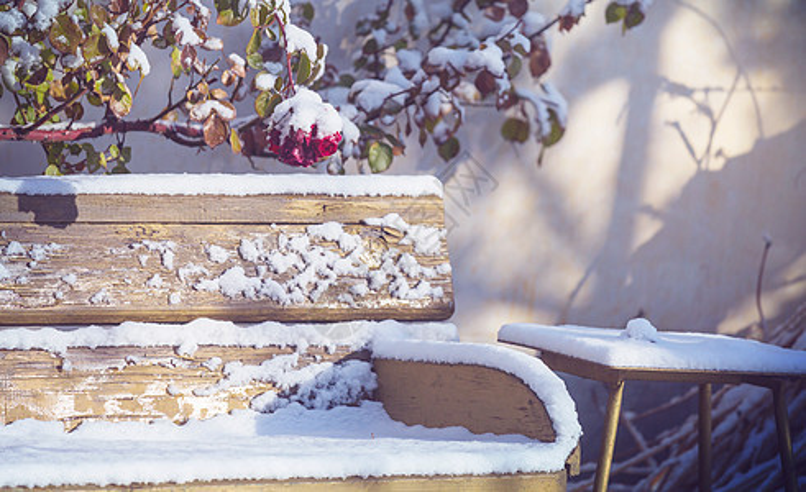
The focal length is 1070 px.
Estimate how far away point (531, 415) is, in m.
1.519
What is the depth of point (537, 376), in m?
1.519
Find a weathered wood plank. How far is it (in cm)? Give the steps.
Location: (460, 399)
Edge pixels: (378, 381), (550, 420)
Size in the image = √((550 - 378)² + (420 - 381)²) = 176 px
Real size ≈ 27.9 cm
Distance = focal length × real size / size in the image = 1070 × 27.9 / 176 = 169.6 cm
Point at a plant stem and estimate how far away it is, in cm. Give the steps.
Location: (286, 53)
Edge pixels: (276, 13), (293, 94)
Size in the image = √((293 - 276)² + (94 - 13)²) = 83 px
Real size ≈ 14.4 cm
Distance = focal length × real size / size in the image = 1070 × 14.4 / 83 = 185.6 cm
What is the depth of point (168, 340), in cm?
183.8
